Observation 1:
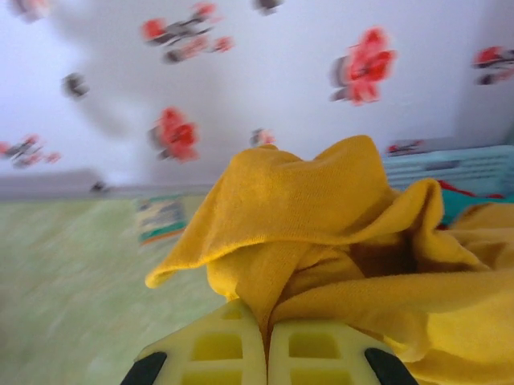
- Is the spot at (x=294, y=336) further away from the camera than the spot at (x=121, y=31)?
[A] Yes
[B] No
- B
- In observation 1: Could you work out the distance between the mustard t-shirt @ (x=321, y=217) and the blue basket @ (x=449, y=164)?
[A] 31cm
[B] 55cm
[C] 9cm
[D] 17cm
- B
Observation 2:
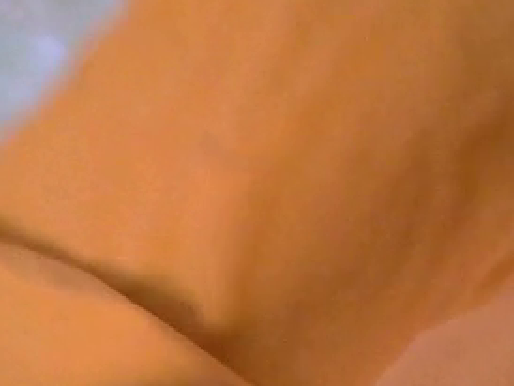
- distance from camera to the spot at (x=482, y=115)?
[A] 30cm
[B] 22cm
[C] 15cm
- A
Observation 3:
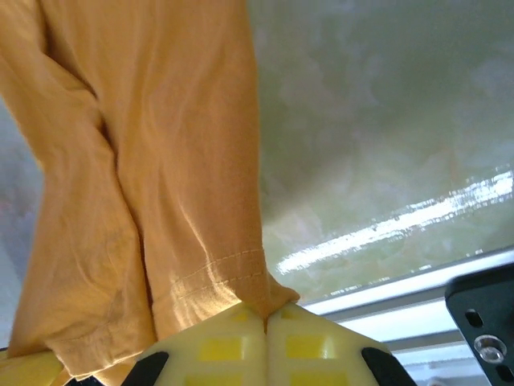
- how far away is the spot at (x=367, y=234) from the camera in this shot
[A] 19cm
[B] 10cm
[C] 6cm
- A
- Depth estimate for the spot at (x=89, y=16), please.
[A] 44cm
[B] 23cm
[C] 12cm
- B
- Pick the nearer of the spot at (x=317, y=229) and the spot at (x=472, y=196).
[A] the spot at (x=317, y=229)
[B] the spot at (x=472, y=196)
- B
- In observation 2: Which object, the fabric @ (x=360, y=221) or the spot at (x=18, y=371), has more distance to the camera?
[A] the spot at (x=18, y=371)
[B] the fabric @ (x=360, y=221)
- A
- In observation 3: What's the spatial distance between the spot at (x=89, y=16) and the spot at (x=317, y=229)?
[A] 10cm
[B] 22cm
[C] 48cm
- B
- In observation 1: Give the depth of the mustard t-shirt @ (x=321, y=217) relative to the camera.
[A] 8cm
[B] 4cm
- A
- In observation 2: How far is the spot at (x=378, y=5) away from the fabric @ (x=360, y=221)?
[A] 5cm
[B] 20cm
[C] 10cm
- C
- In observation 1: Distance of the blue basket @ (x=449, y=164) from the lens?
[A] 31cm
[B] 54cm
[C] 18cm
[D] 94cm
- B
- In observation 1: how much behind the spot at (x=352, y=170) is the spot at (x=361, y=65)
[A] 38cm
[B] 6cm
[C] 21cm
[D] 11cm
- A
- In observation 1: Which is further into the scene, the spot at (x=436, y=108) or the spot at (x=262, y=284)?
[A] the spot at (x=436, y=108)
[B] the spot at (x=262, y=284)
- A
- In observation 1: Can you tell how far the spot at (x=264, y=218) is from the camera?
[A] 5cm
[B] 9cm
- B
